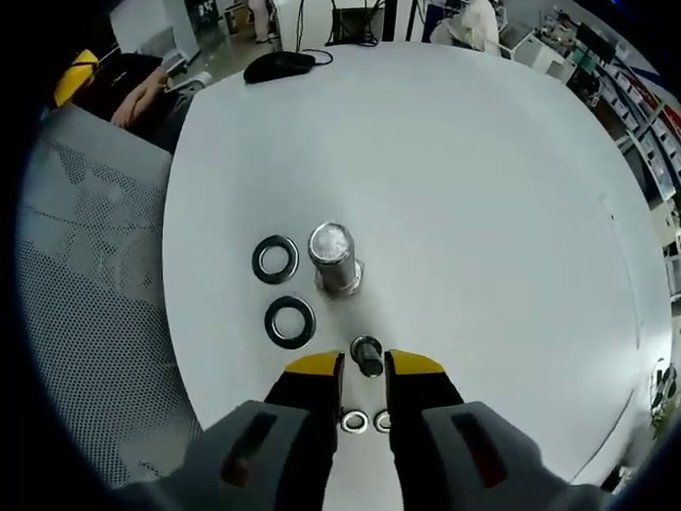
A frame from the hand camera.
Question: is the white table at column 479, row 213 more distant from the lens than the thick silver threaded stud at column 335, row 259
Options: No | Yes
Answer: Yes

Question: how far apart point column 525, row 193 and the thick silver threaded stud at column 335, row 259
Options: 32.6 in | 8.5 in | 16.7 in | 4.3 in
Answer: 8.5 in

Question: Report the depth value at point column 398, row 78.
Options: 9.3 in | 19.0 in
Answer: 9.3 in

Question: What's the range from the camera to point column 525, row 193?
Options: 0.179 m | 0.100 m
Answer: 0.179 m

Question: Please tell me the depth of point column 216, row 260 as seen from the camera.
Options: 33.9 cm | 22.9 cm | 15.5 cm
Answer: 15.5 cm

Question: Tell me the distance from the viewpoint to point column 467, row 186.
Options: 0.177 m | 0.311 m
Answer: 0.177 m

